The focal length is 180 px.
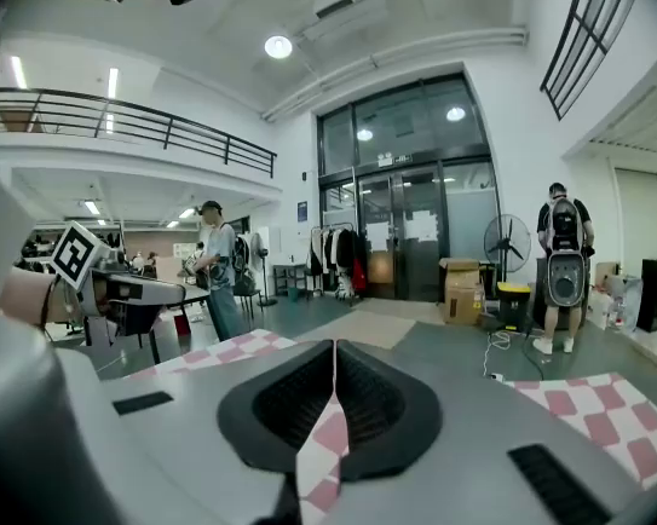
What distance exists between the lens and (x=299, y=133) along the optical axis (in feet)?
12.914

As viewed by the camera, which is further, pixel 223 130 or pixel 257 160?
pixel 257 160

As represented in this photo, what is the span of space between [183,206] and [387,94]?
5.790 metres

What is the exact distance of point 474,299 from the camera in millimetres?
1889

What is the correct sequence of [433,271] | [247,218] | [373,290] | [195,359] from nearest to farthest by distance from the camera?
[195,359]
[433,271]
[373,290]
[247,218]

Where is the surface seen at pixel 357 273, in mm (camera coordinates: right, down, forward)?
(522, 209, 3264)

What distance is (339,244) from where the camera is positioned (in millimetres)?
3276

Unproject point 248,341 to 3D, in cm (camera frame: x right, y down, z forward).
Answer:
(-29.0, 28.8, 61.2)

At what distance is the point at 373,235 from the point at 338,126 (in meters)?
2.815

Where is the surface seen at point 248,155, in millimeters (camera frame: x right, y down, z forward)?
(-1958, -2567, 3840)

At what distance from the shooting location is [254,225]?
16.787 feet

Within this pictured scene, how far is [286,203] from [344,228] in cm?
181.2

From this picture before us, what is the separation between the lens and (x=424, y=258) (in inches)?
117.46

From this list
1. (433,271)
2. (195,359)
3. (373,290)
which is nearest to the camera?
(195,359)

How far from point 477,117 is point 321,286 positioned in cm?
470.6

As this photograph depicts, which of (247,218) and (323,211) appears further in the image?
(247,218)

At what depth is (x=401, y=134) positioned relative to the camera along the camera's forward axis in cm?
302.0

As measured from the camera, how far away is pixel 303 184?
13.108 feet

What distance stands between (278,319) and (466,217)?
3.485 m

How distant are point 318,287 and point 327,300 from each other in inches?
20.55

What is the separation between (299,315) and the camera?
2957 millimetres

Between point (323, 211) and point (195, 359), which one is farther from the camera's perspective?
point (323, 211)

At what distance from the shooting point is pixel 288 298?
159.11 inches
